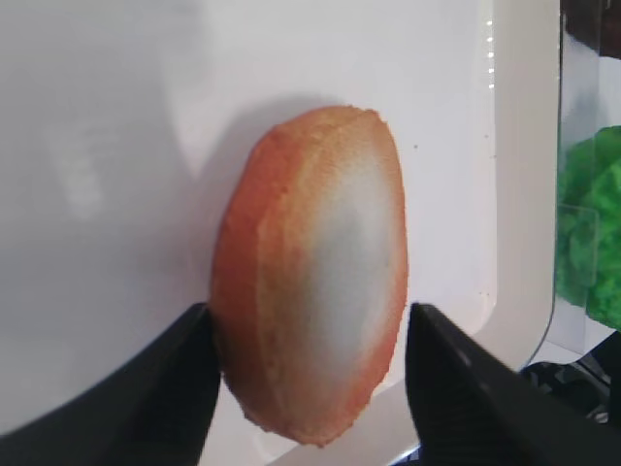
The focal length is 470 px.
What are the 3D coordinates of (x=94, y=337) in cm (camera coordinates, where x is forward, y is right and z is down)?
(13.4, -6.1, 3.5)

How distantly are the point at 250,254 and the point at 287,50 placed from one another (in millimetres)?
71

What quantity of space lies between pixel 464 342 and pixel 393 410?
12.3cm

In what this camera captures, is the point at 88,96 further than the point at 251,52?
No

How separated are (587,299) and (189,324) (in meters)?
0.227

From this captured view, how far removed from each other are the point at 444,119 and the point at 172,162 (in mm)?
109

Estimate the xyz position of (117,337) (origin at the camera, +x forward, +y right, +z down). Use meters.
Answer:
(0.138, -0.056, 0.036)

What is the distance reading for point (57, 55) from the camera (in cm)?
11.4

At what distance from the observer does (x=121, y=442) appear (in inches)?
2.48

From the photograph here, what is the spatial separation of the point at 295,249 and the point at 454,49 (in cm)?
11.7

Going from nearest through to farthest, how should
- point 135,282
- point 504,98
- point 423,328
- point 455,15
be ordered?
1. point 423,328
2. point 135,282
3. point 455,15
4. point 504,98

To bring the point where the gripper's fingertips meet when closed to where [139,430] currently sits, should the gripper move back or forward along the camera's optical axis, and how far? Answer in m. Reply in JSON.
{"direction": "back", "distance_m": 0.053}

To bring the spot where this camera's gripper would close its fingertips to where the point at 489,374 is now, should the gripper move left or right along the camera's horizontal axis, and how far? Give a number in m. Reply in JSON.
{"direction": "right", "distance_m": 0.030}

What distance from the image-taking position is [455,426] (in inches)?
3.42

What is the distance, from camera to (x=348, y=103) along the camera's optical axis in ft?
0.533

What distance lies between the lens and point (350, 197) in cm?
12.5

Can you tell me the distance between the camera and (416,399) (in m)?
0.110

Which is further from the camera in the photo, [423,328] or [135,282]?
[135,282]

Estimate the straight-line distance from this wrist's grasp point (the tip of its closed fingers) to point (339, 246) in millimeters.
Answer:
20

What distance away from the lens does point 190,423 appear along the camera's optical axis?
95 mm

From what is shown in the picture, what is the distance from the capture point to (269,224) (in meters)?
0.107

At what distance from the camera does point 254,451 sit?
6.93 inches

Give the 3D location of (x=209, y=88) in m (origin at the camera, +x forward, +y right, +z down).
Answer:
(0.136, -0.029, -0.035)

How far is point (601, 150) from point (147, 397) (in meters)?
0.223

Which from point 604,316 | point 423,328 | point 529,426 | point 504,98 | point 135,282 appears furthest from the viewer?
point 604,316

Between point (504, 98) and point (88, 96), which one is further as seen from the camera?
point (504, 98)

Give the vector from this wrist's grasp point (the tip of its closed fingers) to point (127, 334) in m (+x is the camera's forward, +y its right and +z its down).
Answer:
(0.018, -0.055, 0.008)
